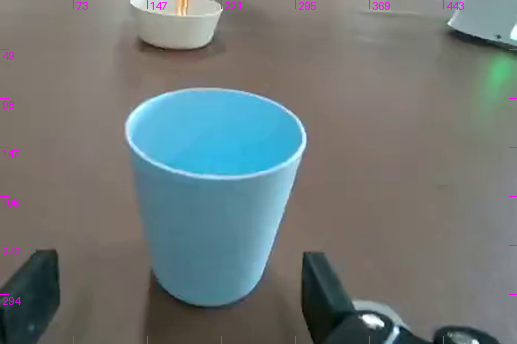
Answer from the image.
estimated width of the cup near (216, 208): 0.066 m
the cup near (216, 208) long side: 0.101 m
